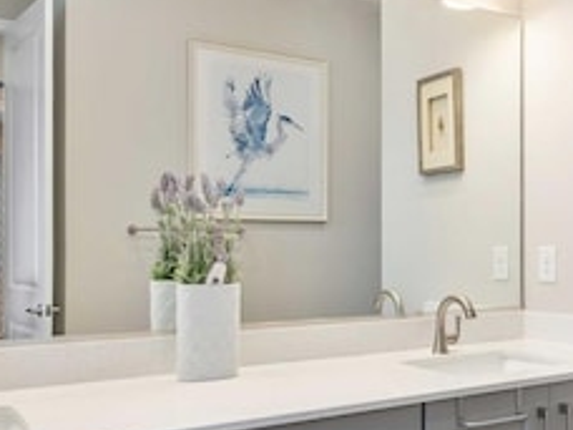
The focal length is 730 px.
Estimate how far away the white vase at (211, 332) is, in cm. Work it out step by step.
Edges: (207, 283), (207, 381)
Actual size ≈ 24.0 cm
Size in the image = 381 - 283 = 98 px
Depth = focal length · actual size / size in the image = 730 · 24.0 / 98 = 178.8 cm
